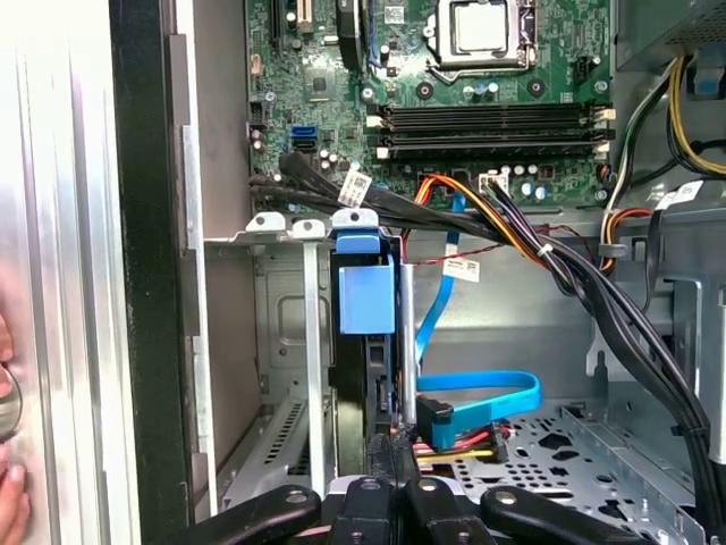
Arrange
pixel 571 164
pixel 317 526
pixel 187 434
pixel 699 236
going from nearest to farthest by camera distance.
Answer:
1. pixel 317 526
2. pixel 187 434
3. pixel 699 236
4. pixel 571 164

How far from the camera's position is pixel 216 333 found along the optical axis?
240 mm

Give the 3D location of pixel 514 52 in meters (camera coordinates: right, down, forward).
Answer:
(0.101, -0.149, 0.295)

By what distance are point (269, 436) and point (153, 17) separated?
21.1cm

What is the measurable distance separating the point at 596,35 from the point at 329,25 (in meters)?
0.179

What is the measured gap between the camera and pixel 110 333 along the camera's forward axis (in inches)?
13.38

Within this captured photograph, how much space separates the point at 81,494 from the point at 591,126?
0.462 meters

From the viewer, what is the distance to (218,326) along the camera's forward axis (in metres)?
0.245

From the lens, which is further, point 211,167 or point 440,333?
point 440,333

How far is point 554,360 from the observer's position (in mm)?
330

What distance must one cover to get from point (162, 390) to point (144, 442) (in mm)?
21

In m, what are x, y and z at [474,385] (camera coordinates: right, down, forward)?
(0.055, 0.052, 0.217)

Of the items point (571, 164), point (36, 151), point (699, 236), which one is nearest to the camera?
point (699, 236)

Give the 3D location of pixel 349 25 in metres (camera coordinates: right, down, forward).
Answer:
(-0.006, -0.134, 0.236)

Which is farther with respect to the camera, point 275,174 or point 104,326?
point 104,326

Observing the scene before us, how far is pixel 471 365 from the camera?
33.2cm

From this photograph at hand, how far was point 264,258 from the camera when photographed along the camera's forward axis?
32.8 cm

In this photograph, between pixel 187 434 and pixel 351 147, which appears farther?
pixel 351 147

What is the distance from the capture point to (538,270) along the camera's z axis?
12.87 inches

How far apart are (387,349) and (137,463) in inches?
3.99

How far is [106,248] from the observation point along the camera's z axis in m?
0.335

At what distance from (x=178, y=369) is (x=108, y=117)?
0.842 ft

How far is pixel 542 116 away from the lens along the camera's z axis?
29.5 cm
